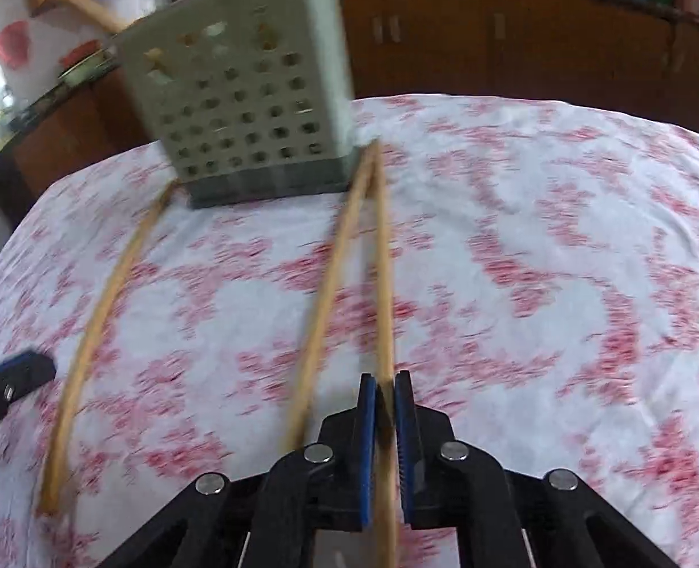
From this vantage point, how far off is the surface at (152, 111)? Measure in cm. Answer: 17.7 centimetres
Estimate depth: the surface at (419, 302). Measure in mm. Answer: 152 millimetres
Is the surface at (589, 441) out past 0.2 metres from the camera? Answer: nope
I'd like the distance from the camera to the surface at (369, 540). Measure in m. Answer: 0.093 metres
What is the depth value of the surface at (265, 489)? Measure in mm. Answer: 62 millimetres
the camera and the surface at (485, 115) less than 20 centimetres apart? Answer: nope
